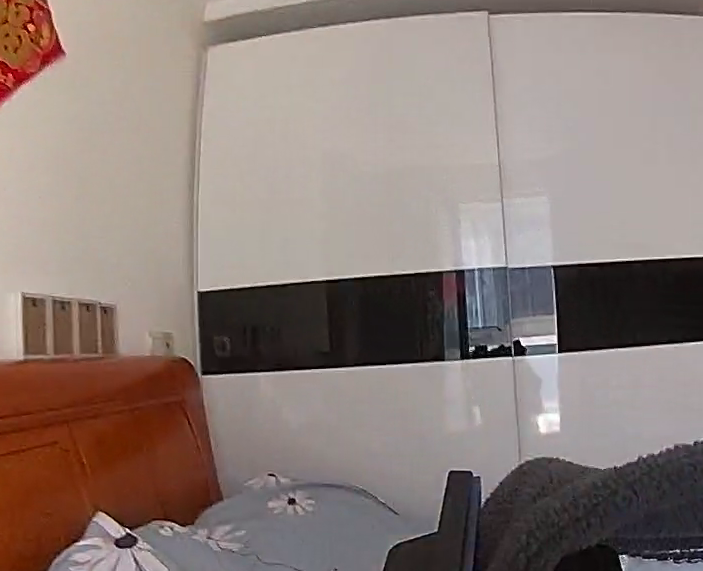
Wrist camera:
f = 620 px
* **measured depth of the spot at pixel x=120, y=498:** 1.3 m
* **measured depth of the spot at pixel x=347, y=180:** 2.1 m
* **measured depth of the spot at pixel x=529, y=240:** 1.9 m
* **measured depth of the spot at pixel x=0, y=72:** 1.2 m
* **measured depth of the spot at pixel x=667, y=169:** 1.9 m
